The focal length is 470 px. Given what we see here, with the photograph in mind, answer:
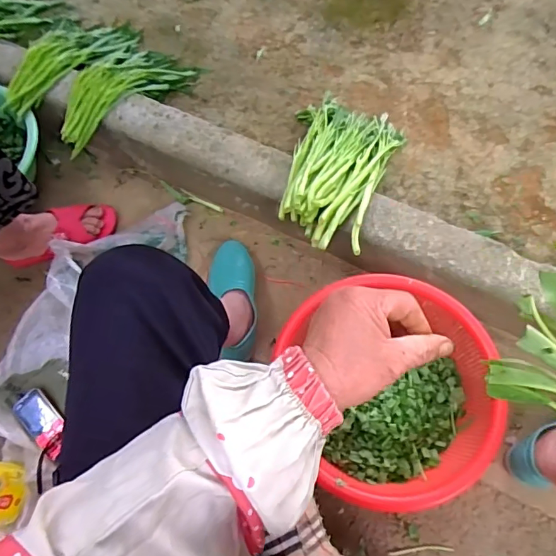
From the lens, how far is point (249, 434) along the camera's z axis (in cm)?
28.1

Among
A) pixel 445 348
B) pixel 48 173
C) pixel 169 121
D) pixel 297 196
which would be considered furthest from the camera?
pixel 48 173

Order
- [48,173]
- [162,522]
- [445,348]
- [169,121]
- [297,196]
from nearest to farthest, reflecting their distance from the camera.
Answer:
[162,522]
[445,348]
[297,196]
[169,121]
[48,173]

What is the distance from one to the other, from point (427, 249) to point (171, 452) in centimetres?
61.3

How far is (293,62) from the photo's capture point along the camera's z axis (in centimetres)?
105.6

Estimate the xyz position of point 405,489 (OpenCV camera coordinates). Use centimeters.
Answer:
(18.6, 31.0, 68.3)

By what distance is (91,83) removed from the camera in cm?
88.8

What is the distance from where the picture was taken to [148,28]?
107.4 centimetres

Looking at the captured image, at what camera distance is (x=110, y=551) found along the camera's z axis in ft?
0.825

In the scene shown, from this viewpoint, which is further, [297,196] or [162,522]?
[297,196]

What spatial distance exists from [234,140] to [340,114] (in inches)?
8.50

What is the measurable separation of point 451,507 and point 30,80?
1.100 metres

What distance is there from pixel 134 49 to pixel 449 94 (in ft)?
2.287

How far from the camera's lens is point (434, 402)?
2.489ft

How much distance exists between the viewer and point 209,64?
1025 millimetres

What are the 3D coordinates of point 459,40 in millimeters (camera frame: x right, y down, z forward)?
(413, -542, 1061)

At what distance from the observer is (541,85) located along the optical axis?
0.996 m

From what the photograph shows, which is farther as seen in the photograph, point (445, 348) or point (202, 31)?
point (202, 31)

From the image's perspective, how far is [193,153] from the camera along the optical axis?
0.878 meters

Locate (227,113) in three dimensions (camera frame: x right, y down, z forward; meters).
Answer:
(-0.109, -0.353, 1.003)

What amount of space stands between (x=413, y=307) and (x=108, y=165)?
2.943ft

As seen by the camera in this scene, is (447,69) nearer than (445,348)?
No

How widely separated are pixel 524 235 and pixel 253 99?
612 mm
